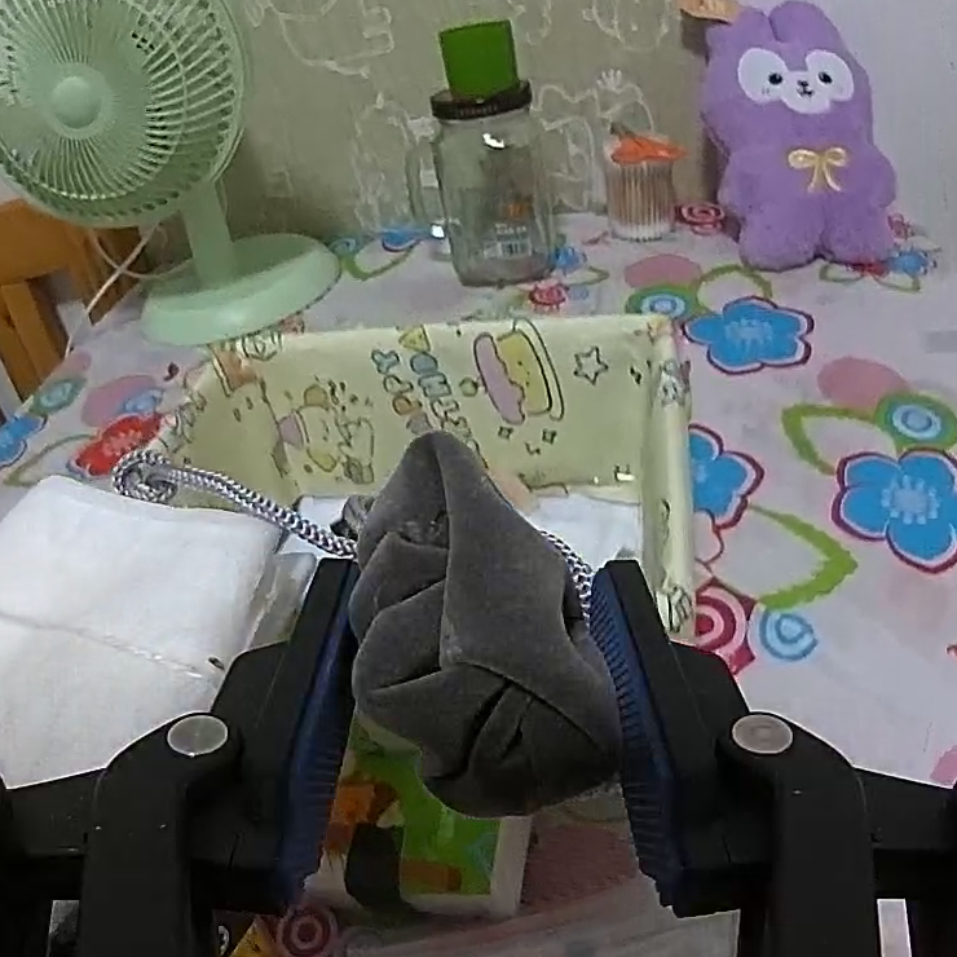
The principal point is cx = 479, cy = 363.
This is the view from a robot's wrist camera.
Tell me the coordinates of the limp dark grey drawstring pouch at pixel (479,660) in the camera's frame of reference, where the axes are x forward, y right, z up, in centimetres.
(9.2, 0.0, -3.3)

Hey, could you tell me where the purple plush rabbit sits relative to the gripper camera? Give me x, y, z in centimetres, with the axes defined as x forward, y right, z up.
(51.4, 23.3, 13.7)

